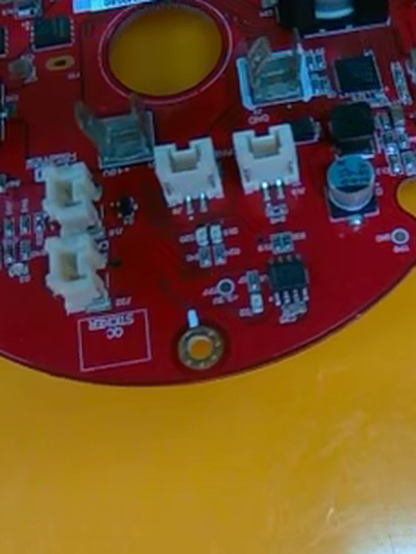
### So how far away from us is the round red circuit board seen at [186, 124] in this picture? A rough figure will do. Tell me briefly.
It's roughly 110 mm from the lens.

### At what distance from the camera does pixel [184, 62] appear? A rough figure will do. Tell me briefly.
It's 116 mm away.

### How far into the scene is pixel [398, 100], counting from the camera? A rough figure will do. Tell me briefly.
Maybe 106 mm.

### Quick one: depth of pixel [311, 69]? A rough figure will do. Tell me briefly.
That's 109 mm.

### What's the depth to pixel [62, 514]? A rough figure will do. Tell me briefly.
Roughly 108 mm from the viewpoint.

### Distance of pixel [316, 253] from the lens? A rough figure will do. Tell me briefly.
Around 100 mm.

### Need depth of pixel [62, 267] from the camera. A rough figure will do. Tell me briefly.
That's 101 mm.

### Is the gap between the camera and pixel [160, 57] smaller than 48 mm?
No

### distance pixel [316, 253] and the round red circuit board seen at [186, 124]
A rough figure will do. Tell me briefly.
I'd say 29 mm.

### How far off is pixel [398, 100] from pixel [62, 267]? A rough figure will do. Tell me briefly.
Somewhere around 55 mm.

